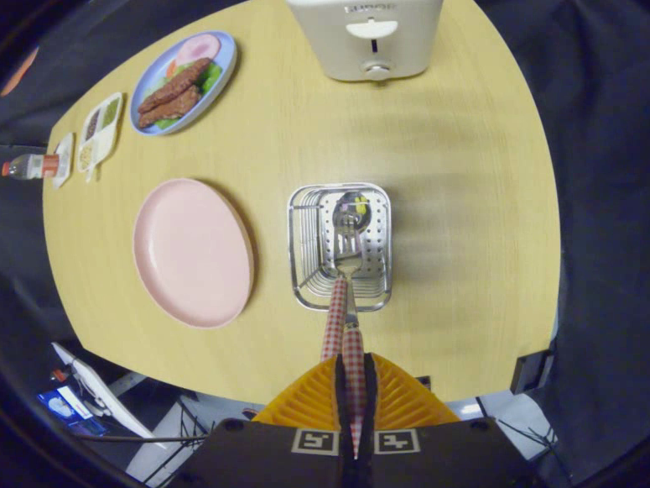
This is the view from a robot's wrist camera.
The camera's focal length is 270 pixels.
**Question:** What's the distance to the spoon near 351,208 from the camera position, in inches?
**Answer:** Approximately 10.3in

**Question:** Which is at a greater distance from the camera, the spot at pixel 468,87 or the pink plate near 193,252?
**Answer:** The pink plate near 193,252

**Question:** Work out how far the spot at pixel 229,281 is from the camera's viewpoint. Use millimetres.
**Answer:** Approximately 315mm

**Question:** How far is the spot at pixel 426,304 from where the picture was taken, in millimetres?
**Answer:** Approximately 271mm

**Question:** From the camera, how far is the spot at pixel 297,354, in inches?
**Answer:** Approximately 12.4in

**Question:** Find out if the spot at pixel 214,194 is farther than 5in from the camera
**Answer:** Yep

